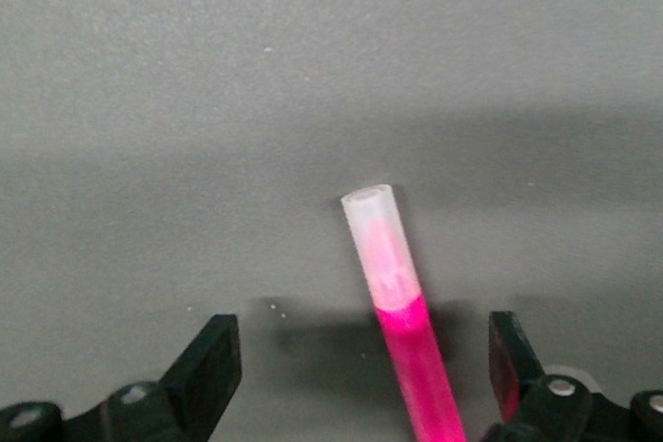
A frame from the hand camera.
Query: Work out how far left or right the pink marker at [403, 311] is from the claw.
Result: 0.5 in right
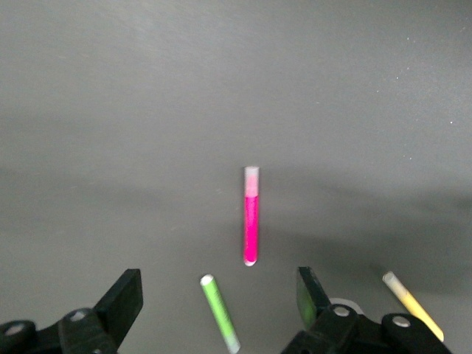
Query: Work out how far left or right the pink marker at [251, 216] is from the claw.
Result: 1.0 in right
